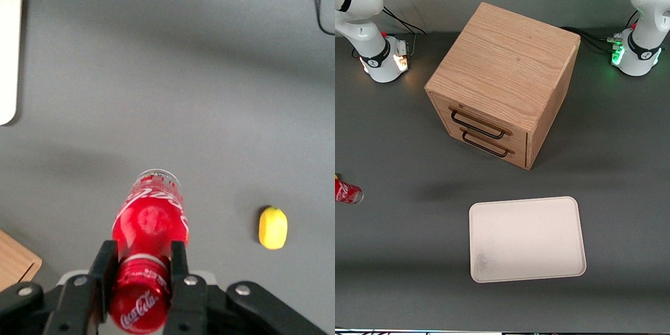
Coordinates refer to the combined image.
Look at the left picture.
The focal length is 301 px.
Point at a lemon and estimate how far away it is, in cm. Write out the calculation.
Position in the image: (273, 226)
Endpoints: (273, 206), (273, 250)
Apparent size = 250 − 206 = 44 px
Real size ≈ 8.2 cm
Depth = focal length × real size / apparent size = 301 × 8.2 / 44 = 56.1 cm
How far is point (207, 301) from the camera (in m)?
0.10
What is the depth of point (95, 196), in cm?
59.1
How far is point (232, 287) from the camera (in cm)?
10.3
